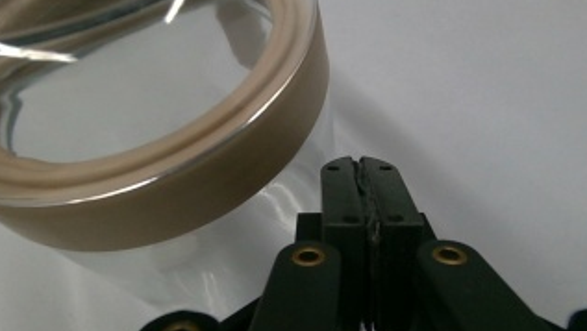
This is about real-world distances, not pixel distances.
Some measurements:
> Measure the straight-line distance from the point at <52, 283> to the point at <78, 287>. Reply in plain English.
~1.1 centimetres
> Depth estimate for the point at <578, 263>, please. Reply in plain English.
It's about 12.7 centimetres away.
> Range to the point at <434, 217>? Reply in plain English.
14.6 centimetres from the camera.
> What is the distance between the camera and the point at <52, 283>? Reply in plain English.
About 15.9 centimetres from the camera.
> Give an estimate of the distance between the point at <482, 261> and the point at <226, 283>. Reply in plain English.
Best guess: 9.8 centimetres.
